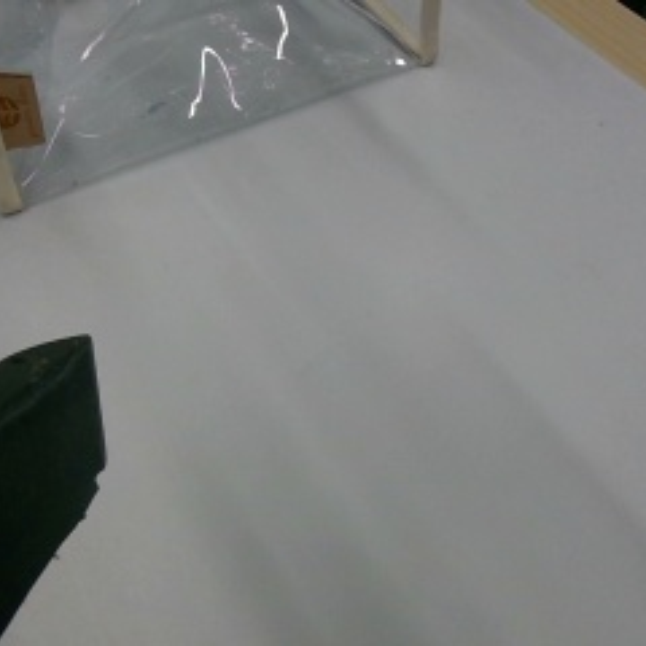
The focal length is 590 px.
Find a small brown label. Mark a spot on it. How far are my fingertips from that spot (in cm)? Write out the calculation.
Where the fingertips would meet: at (379, 356), depth ≈ 11.2 cm
Small brown label: at (12, 87), depth ≈ 24.0 cm
Ahead = object depth − fingertip depth = 24.0 − 11.2 = 12.8 cm
Right of the fingertips ≈ -14.1 cm
Down from the fingertips ≈ -10.3 cm
Total distance = √(ahead² + right² + down²) = √(12.8² + (-14.1)² + (-10.3)²) = 21.7 cm
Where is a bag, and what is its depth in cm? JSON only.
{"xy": [79, 87], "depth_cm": 31.1}
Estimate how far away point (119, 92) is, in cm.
31.1
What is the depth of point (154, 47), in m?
0.333
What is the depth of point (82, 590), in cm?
18.5
